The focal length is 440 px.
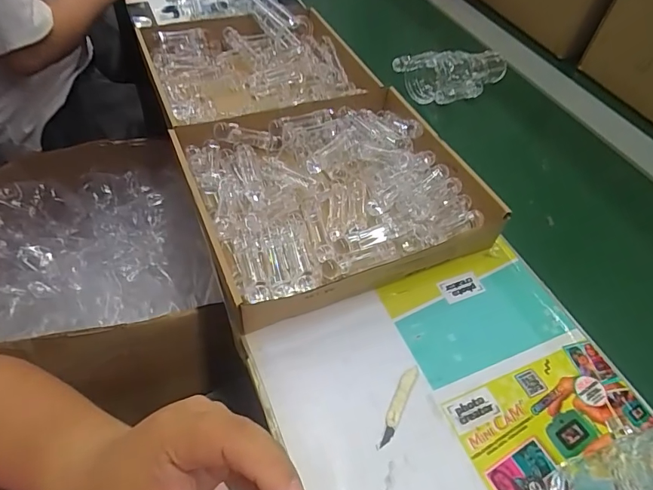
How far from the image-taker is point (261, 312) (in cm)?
40.3

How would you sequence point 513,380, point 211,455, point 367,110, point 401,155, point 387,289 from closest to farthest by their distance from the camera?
point 211,455
point 513,380
point 387,289
point 401,155
point 367,110

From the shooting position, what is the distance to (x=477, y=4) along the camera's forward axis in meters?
0.99

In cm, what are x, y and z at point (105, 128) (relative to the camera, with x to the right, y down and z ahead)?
(-44.2, -23.4, 88.0)

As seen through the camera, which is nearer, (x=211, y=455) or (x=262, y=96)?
(x=211, y=455)

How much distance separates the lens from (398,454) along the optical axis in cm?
37.3

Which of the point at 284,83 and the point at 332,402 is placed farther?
the point at 284,83

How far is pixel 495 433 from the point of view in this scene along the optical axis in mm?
390

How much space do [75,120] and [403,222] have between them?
0.73 metres

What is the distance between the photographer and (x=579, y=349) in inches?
17.44

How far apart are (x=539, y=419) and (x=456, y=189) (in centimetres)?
25.9

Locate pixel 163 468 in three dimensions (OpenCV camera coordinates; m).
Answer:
(-0.071, 0.098, 0.192)

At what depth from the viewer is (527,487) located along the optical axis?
365 millimetres

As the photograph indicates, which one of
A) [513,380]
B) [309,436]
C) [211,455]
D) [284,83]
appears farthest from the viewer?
[284,83]

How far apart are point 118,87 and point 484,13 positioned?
802 mm

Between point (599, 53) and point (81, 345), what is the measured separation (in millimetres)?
953

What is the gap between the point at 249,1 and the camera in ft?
2.34

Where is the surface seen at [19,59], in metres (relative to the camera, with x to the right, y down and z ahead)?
(-0.453, -0.273, 0.648)

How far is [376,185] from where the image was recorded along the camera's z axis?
52.2cm

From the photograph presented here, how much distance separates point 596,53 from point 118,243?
2.956 ft

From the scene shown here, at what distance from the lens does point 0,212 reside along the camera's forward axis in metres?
0.69

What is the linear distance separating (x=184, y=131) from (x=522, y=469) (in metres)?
0.50
